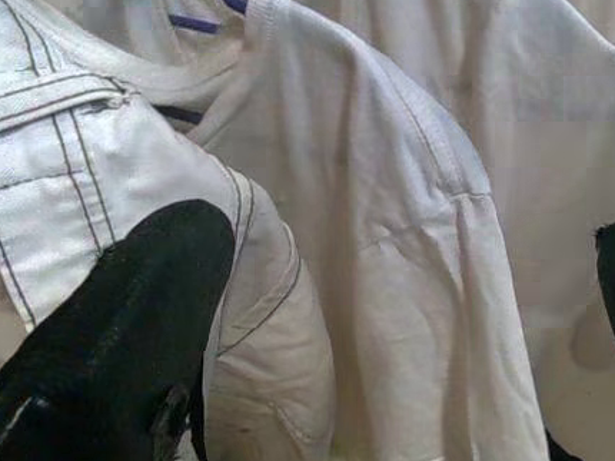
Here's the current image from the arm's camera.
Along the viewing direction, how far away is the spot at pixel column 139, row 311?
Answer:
about 7.1 cm
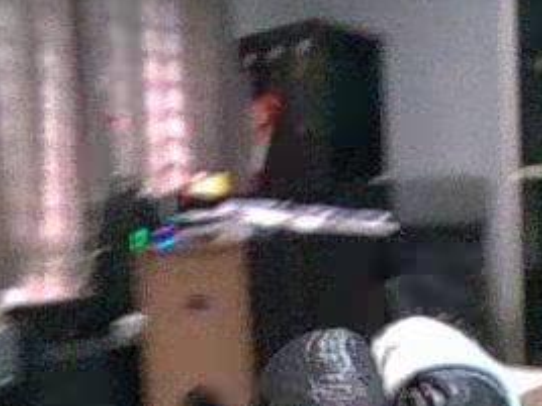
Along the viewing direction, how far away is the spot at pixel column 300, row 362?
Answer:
about 8.6 cm
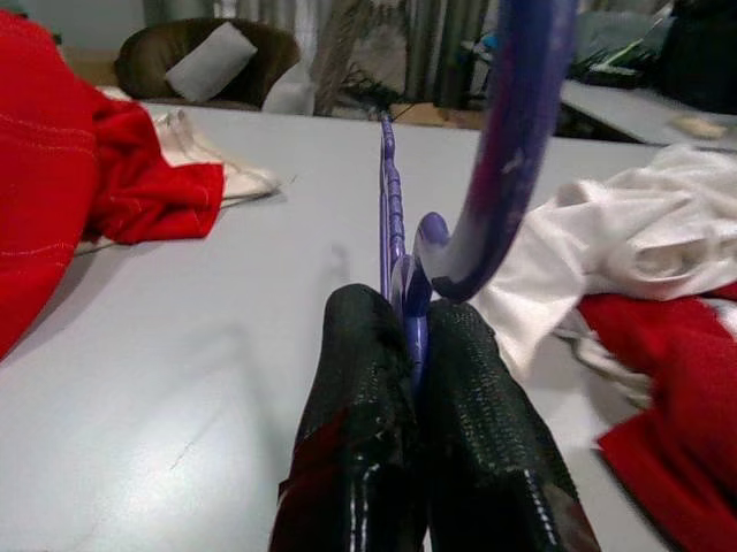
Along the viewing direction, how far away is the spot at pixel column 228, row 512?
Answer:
about 18.4 cm
